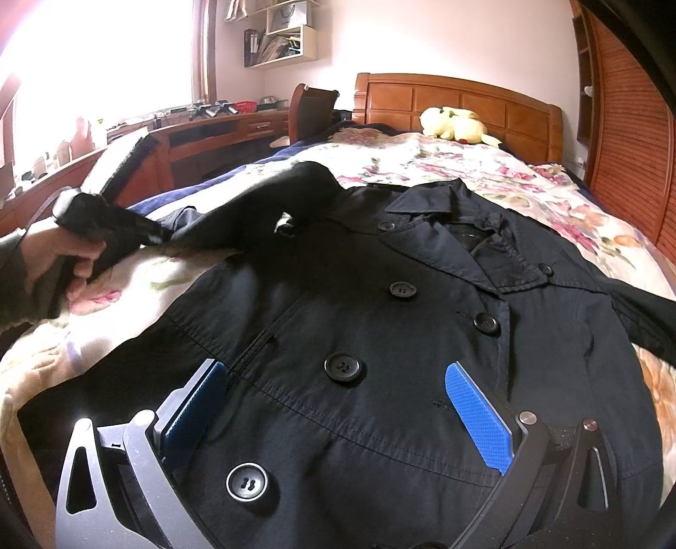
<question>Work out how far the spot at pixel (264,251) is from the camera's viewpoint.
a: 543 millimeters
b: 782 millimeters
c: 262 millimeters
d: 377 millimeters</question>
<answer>c</answer>
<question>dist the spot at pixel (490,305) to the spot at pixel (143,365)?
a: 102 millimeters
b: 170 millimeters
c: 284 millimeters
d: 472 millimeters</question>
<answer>c</answer>
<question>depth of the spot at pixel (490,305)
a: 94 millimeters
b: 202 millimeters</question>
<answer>b</answer>
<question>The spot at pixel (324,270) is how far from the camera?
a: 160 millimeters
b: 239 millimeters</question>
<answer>b</answer>
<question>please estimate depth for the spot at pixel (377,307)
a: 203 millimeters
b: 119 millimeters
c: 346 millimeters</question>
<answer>a</answer>
